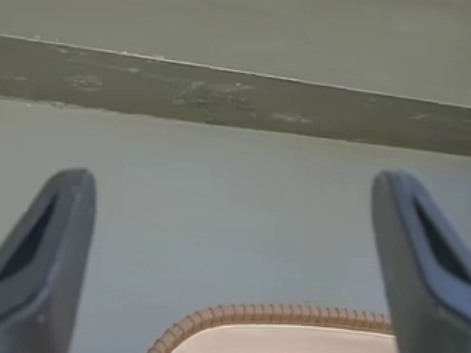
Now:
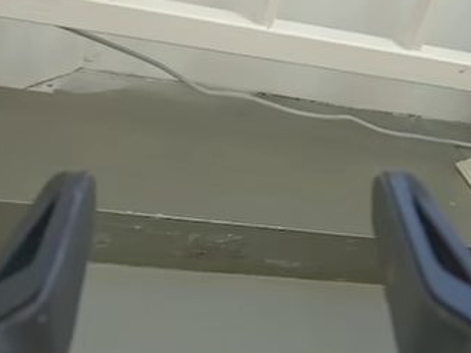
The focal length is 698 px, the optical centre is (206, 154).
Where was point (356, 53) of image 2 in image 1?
out of view
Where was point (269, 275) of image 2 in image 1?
[278, 131]
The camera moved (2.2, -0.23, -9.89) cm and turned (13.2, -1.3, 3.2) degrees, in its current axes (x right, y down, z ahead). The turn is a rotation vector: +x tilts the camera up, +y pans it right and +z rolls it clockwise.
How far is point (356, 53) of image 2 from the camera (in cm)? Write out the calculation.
In image 1: out of view, so can't triangulate
Estimated depth: about 81.2 cm
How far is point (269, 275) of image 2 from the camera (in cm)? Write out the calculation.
In image 1: (278, 131)
Lens distortion: small
Without the rotation = (278, 131) rotated by (-13.2, 1.3, -3.2) degrees = (299, 289)
Disparity in x = 299 - 269 = 30 px
Pixels from centre = 299 - 206 = 93 px
Depth = (focal length * move right - pixels from centre * move ahead) / disparity = (698 * 2.2 - 93 * (-9.89)) / 30 = (1535.6 - (-919.77)) / 30 = 2455.37 / 30 = 81.8 cm
